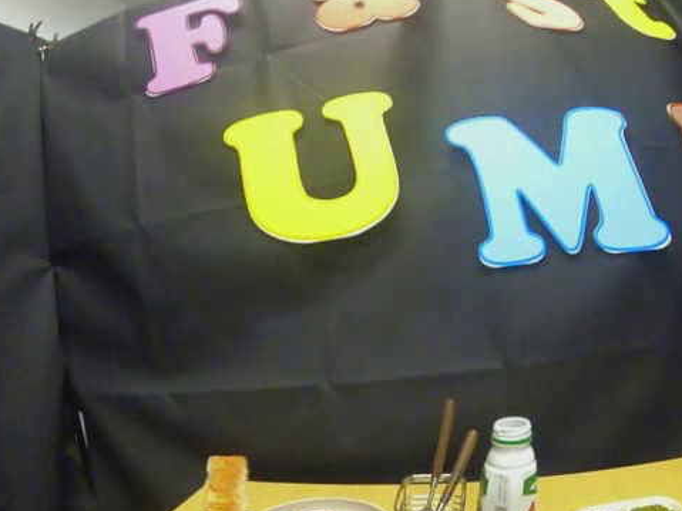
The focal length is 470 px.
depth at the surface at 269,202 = 35.3 inches.
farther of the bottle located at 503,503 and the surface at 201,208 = The surface at 201,208.
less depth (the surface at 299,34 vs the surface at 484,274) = The surface at 484,274.
